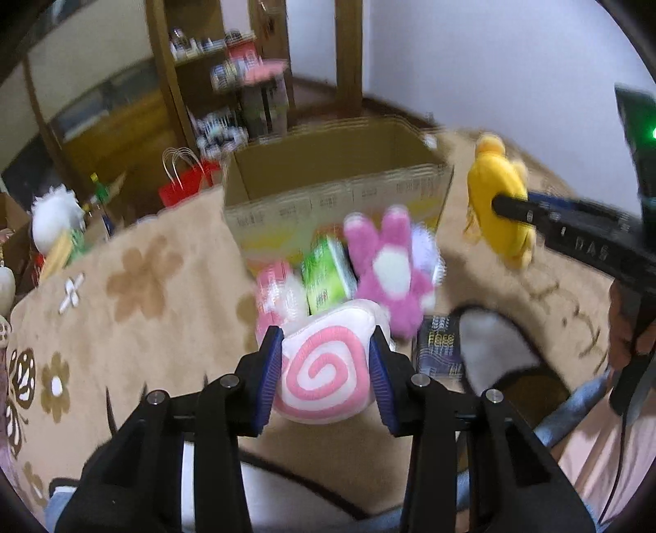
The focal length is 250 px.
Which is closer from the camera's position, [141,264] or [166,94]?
[141,264]

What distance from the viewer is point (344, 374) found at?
0.103m

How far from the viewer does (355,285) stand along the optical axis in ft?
0.793

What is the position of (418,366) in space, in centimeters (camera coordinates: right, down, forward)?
(8.6, 9.0, 20.8)

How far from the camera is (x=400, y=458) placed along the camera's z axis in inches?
6.91

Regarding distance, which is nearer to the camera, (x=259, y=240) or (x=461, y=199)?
(x=259, y=240)

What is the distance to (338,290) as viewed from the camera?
9.12 inches

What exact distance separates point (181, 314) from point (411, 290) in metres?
0.263

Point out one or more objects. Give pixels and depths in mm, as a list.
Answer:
- dark tissue packet (441, 345): 216 mm
- cardboard box (336, 172): 366 mm
- pink plush rabbit (390, 271): 216 mm
- pink-swirl cushion (324, 369): 106 mm
- pink wrapped pack (275, 287): 264 mm
- green tissue pack (326, 275): 247 mm

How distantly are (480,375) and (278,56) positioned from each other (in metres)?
2.049

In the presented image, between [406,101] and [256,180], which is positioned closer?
[256,180]

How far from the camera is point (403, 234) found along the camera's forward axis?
216 millimetres

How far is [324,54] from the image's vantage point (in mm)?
1494

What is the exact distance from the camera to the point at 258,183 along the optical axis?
1.136ft

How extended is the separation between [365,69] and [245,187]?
2195mm

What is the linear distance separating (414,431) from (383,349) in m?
0.039

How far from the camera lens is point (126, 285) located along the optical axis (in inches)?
11.85

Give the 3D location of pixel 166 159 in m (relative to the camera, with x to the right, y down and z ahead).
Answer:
(-0.845, -0.580, 1.071)
